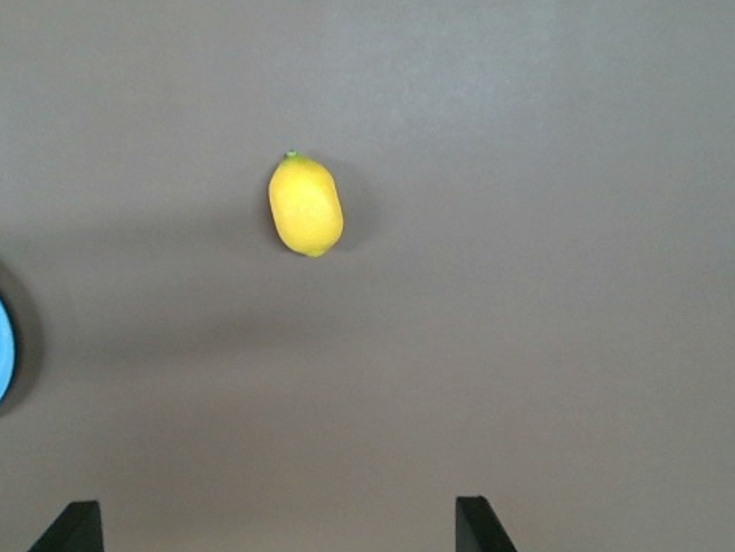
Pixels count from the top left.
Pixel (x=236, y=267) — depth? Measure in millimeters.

Pixel (x=236, y=267) sits about 564 millimeters away.

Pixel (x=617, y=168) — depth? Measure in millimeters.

Pixel (x=617, y=168) sits about 564 millimeters away.

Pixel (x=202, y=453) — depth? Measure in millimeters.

Pixel (x=202, y=453) sits about 607 millimeters away.

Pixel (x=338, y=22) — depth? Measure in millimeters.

Pixel (x=338, y=22) sits about 520 millimeters away.

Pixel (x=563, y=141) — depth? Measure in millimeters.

Pixel (x=563, y=141) sits about 555 millimeters away.

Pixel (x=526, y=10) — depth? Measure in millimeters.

Pixel (x=526, y=10) sits about 528 millimeters away.

